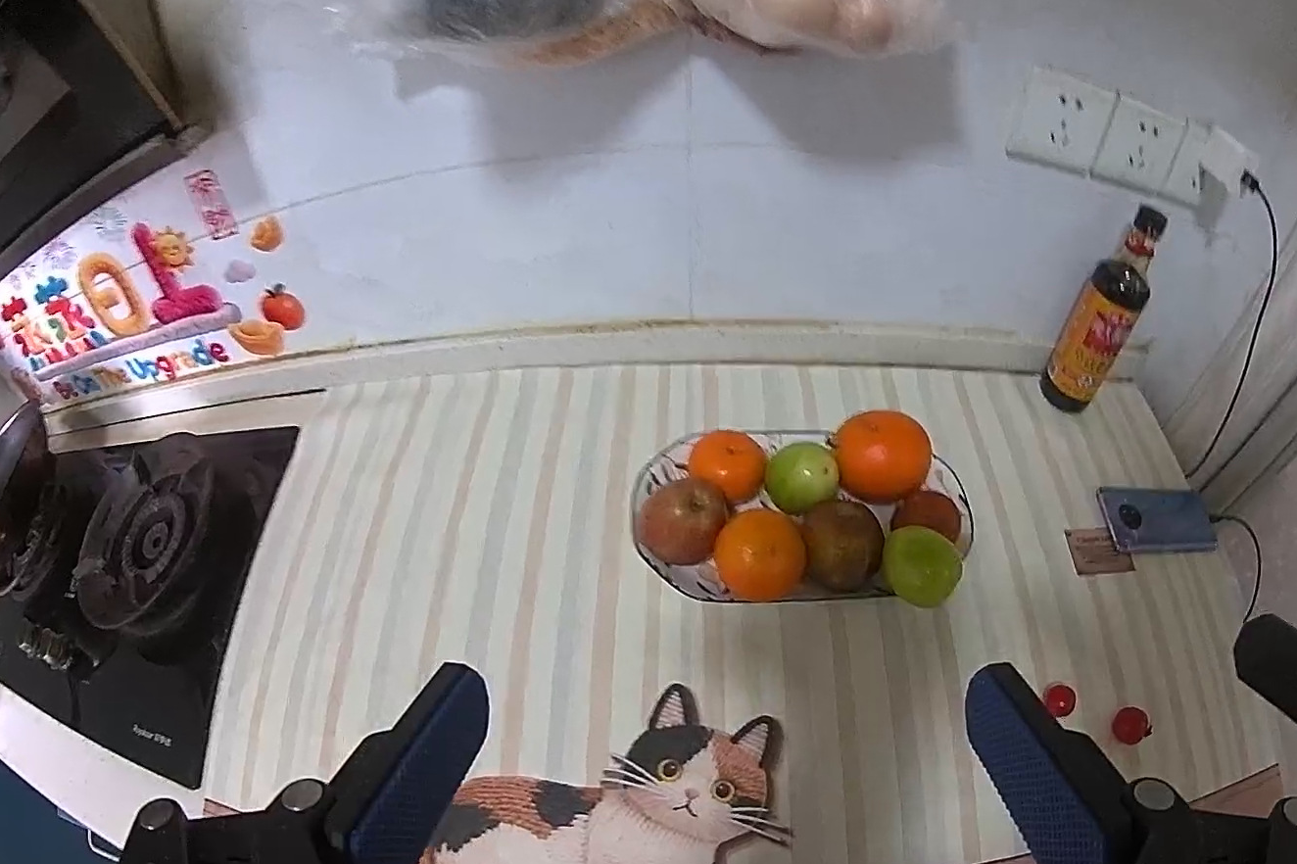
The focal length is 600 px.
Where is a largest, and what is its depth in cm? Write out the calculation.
Position in the image: (884, 456)
Edge pixels: (874, 409), (893, 501)
Apparent size = sqrt((893 - 874)^2 + (501 - 409)^2) = 94 px
Physical size: about 7.4 cm
Distance from the camera = focal length * physical size / apparent size = 600 * 7.4 / 94 = 47.2 cm
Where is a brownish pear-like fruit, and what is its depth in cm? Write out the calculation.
Position in the image: (842, 544)
Edge pixels: (835, 501), (851, 591)
Apparent size = sqrt((851 - 835)^2 + (591 - 501)^2) = 91 px
Physical size: about 6.7 cm
Distance from the camera = focal length * physical size / apparent size = 600 * 6.7 / 91 = 44.2 cm
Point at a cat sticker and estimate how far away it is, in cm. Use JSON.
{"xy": [612, 818], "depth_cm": 36.4}
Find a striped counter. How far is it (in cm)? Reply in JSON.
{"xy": [485, 534], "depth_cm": 48.7}
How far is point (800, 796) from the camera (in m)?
0.375
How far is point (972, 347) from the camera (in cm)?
59.4
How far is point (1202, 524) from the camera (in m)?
0.500
